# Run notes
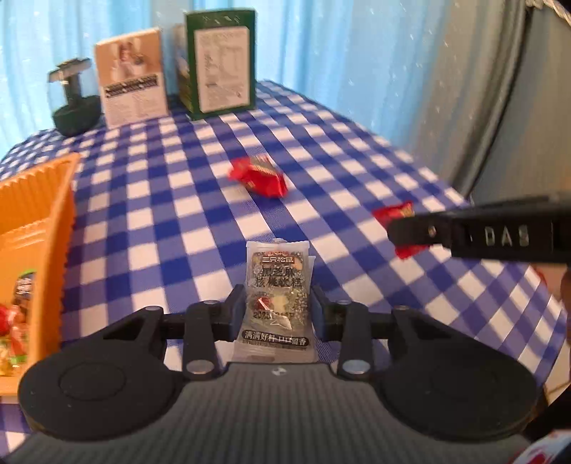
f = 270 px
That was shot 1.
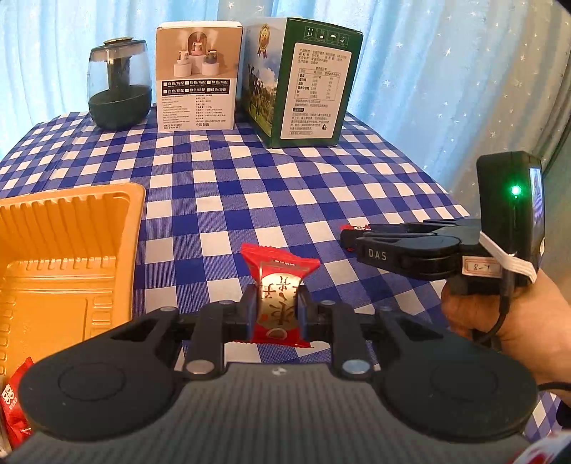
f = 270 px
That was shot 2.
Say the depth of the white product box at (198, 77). 35.8 cm
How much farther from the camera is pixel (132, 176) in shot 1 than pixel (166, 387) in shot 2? 26.3 cm
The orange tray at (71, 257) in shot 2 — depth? 20.2 cm
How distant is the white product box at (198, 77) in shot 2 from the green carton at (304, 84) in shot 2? 16.5 cm
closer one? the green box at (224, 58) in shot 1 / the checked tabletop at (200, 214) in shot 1 the checked tabletop
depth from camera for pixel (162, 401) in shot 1 4.5 cm
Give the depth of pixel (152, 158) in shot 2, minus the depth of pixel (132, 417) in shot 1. 30.5 cm
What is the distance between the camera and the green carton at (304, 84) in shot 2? 34.1 cm
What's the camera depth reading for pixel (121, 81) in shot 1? 39.0 cm
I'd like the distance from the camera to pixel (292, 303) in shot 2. 13.9 cm
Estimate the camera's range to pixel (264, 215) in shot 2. 28.9 cm
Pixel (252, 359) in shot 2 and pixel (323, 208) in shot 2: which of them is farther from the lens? pixel (323, 208) in shot 2
